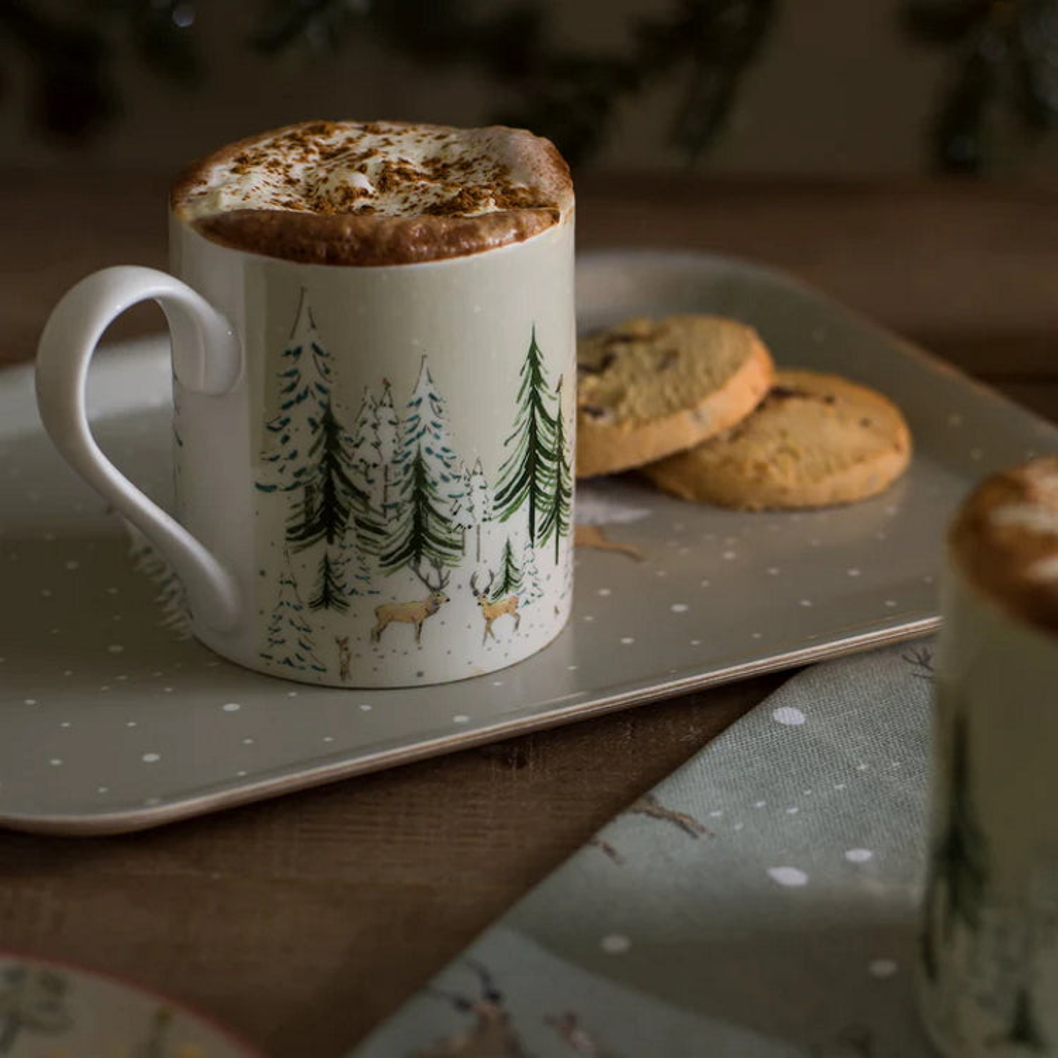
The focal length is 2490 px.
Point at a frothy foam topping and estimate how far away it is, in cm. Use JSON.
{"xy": [380, 172], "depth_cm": 48.4}
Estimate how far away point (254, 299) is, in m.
0.455
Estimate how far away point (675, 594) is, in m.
0.522
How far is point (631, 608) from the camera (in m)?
0.516
